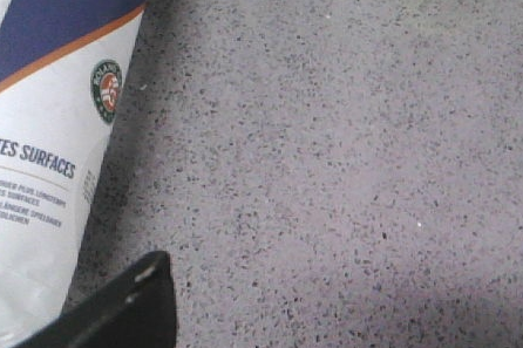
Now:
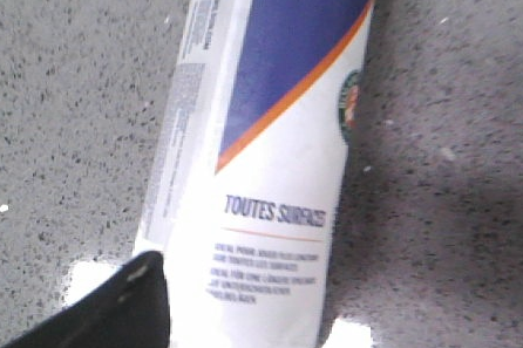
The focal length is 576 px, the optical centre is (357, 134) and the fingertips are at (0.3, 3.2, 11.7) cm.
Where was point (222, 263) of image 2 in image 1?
out of view
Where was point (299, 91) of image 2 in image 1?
[51, 59]
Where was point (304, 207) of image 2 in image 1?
[49, 153]
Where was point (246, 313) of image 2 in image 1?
out of view
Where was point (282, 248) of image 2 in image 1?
[22, 182]
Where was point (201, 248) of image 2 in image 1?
out of view
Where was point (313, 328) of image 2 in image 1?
[59, 272]
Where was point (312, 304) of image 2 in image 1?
[57, 245]
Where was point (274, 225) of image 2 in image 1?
[16, 161]
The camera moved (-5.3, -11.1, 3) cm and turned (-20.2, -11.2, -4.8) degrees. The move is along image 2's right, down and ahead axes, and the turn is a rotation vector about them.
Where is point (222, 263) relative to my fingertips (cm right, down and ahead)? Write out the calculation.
Same point in image 1: out of view, so can't triangulate
Depth by eye ≈ 19.5 cm
Right of the camera = (x - centre x) · depth / focal length = (222 - 357) · 19.5 / 576 = -4.6 cm
Down from the camera = (y - centre y) · depth / focal length = (263 - 134) · 19.5 / 576 = 4.4 cm
Offset = (right, down, depth) - fingertips = (-4.6, 4.4, 19.5) - (0.3, 3.2, 11.7) = (-4.9, 1.2, 7.8) cm
Between the fingers? no
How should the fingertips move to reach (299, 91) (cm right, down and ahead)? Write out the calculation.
Same point in image 1: (51, 59)
Lens distortion: small
Without the rotation = (51, 59) rotated by (20.2, 11.2, 4.8) degrees = (173, -174)
Disparity in y = -174 - 91 = -265 px
Pixels from centre = -174 - 134 = -308 px
Depth = (focal length · move down - pixels from centre · move ahead) / disparity = (576 · (-11.1) - (-308) · 3) / (-265) = (-6393.6 - (-924)) / (-265) = -5469.6 / (-265) = 20.6 cm
Right of the camera = (x - centre x) · depth / focal length = (299 - 357) · 20.6 / 576 = -2.1 cm
Down from the camera = (y - centre y) · depth / focal length = (91 - 134) · 20.6 / 576 = -1.5 cm
Offset = (right, down, depth) - fingertips = (-2.1, -1.5, 20.6) - (0.3, 3.2, 11.7) = (-2.4, -4.7, 8.9) cm
Between the fingers? no
